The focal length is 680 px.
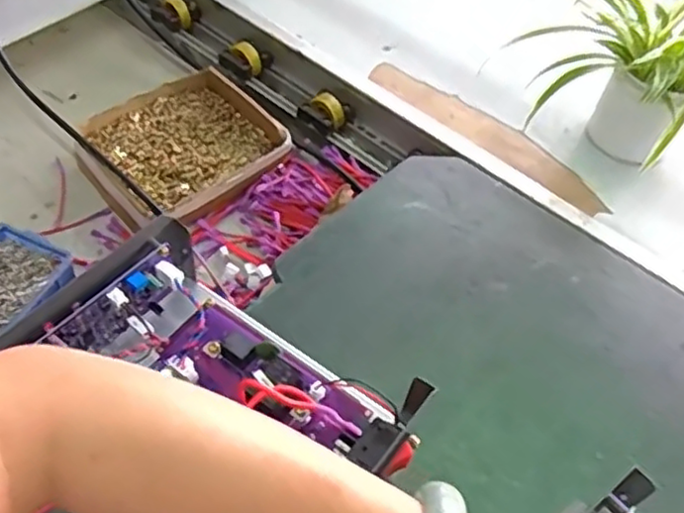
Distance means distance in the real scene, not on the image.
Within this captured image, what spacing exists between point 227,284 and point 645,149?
1.517 ft

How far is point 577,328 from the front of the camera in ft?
2.114

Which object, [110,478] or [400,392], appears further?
[400,392]

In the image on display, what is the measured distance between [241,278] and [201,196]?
11.3cm

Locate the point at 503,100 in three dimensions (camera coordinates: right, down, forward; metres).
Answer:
(0.182, -0.178, 0.812)

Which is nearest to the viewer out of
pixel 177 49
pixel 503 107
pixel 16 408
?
pixel 16 408

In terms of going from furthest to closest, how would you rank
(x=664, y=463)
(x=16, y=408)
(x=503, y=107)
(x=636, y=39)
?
1. (x=503, y=107)
2. (x=636, y=39)
3. (x=664, y=463)
4. (x=16, y=408)

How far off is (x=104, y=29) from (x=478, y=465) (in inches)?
31.71

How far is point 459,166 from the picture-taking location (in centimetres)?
77.8

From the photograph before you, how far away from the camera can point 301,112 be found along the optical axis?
2.870 feet

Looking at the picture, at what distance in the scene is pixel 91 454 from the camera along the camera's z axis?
254mm

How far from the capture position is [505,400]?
1.968ft

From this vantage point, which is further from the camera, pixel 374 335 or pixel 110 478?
pixel 374 335

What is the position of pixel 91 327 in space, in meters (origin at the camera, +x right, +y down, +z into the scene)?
(-0.155, 0.044, 0.408)

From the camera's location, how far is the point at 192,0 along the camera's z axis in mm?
1012

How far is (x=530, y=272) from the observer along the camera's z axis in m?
0.682

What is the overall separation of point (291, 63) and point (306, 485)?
745mm

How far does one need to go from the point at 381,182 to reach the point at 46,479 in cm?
54.5

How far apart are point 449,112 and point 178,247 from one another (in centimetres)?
47.3

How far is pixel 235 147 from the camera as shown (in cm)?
84.6

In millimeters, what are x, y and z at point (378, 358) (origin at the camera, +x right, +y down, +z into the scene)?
(31, 90, 609)

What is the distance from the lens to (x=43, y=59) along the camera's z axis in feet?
3.133

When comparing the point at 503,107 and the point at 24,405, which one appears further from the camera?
the point at 503,107
